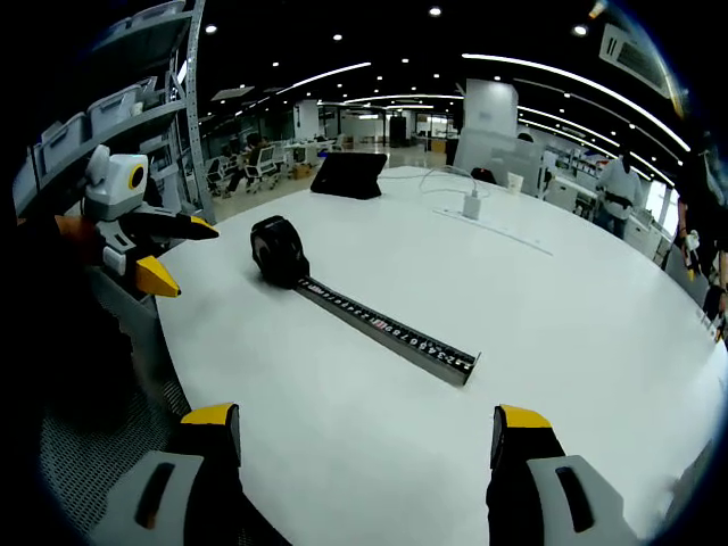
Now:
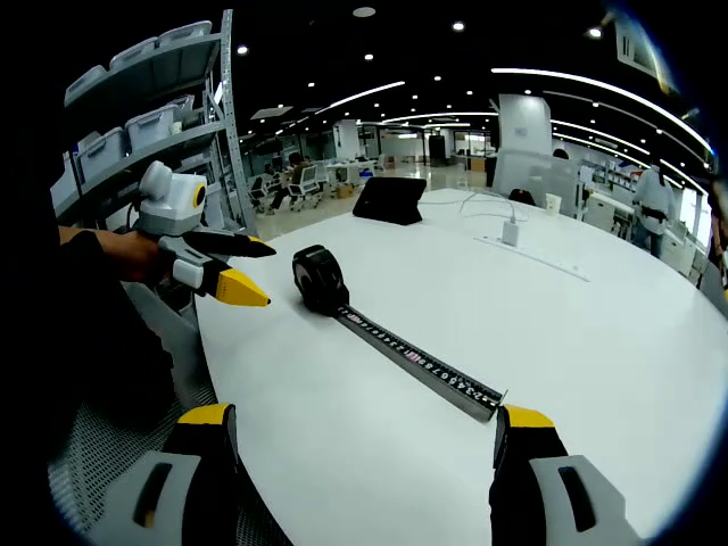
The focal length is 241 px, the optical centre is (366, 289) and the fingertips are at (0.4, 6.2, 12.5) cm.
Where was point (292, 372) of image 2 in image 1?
[254, 348]
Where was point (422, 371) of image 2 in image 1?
[390, 338]
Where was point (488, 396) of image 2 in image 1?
[461, 359]
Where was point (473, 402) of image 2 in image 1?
[446, 366]
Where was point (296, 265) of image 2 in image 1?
[254, 237]
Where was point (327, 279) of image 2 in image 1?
[286, 249]
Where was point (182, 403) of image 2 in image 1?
[145, 391]
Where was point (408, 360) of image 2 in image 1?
[375, 327]
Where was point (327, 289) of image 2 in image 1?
[286, 260]
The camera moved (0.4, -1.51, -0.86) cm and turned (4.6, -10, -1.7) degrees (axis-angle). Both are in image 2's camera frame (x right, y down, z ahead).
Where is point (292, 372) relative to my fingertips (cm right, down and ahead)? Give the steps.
In image 1: (254, 348)
Lens distortion: too large to triangulate
Depth ≈ 24.9 cm
Right of the camera ≈ -8.2 cm
Down from the camera ≈ 9.2 cm
From the fingertips = (right, down, depth) − fingertips = (-8.2, 9.2, 24.9) − (0.4, 6.2, 12.5) = (-8.6, 3.0, 12.4) cm
If I closed now, would that point be between the fingertips? no
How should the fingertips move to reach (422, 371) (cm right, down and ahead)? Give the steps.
In image 1: (390, 338)
Lens distortion: too large to triangulate
Depth ≈ 22.3 cm
Right of the camera ≈ 5.5 cm
Down from the camera ≈ 8.0 cm
From the fingertips = (right, down, depth) − fingertips = (5.5, 8.0, 22.3) − (0.4, 6.2, 12.5) = (5.1, 1.8, 9.8) cm
If I closed now, would that point be between the fingertips? no
